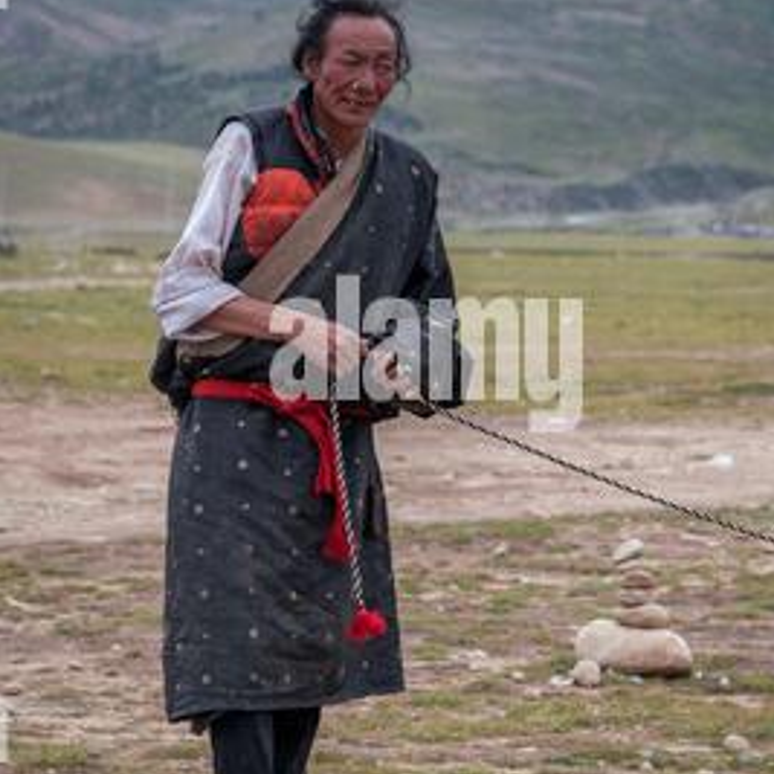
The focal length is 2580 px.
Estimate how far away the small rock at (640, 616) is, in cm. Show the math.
Endpoints: (615, 617), (671, 617)
Real size ≈ 23.9 cm
Apparent size = 671 - 615 = 56 px
Distance = focal length × real size / apparent size = 2580 × 23.9 / 56 = 1101.1 cm
